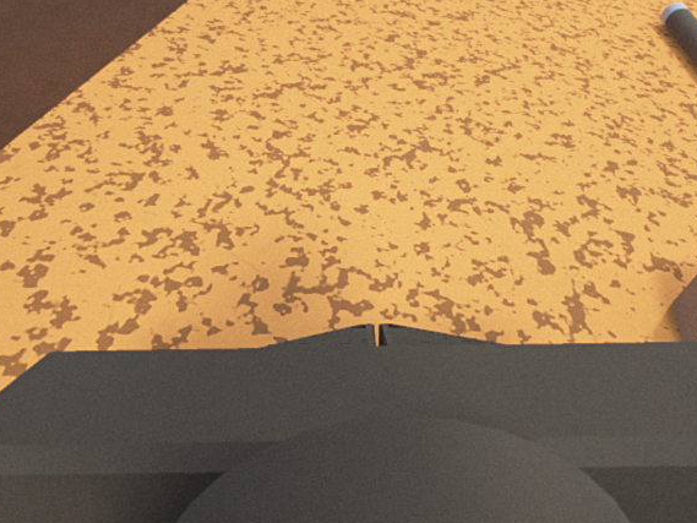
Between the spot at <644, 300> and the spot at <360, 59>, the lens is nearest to the spot at <644, 300>.
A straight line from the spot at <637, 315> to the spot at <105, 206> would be 191 mm long.
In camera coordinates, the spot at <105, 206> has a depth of 182 mm.
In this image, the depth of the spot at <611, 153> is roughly 246 mm.
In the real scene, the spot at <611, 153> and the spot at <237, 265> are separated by 192 mm, point to point.
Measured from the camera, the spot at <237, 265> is 169 mm away.
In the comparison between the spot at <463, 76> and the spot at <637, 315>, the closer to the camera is the spot at <637, 315>.
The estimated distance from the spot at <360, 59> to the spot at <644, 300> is 198 mm.
